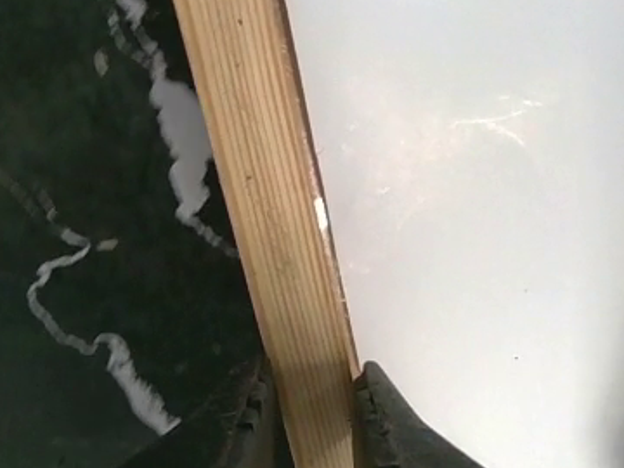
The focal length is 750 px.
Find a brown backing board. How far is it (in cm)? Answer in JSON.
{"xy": [278, 158], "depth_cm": 13.3}
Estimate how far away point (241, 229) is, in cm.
13.7
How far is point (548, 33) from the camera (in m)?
0.152
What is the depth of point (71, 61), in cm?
14.1
